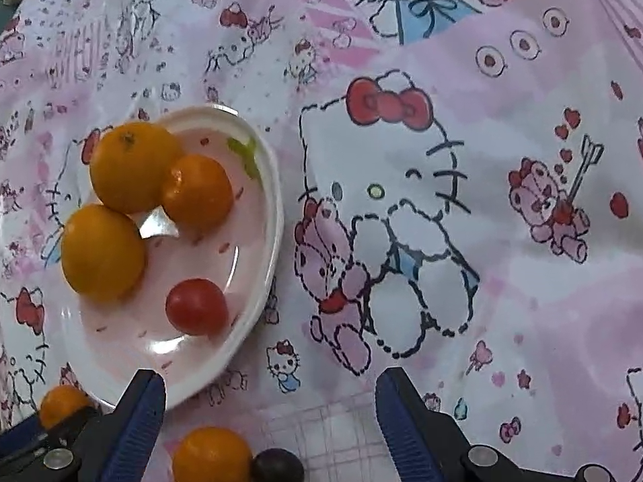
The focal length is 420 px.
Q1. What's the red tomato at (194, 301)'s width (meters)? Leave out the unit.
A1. 0.034

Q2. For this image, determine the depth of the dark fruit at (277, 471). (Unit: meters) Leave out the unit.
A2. 0.175

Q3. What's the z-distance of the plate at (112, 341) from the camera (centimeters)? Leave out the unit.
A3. 27.0

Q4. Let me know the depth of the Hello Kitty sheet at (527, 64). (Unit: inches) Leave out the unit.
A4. 6.0

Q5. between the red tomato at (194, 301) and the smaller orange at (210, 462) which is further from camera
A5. red tomato

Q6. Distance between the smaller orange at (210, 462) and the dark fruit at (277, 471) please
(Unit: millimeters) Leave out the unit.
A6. 31

